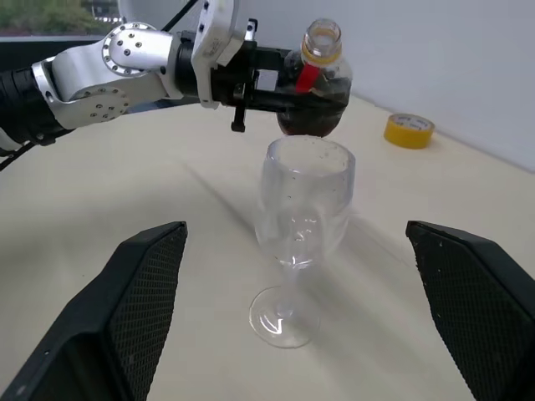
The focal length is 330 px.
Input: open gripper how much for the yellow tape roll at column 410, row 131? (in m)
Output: About 0.081 m.
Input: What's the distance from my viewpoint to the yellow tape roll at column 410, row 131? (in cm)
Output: About 60.3 cm.
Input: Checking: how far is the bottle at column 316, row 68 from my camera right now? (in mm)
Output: About 271 mm.
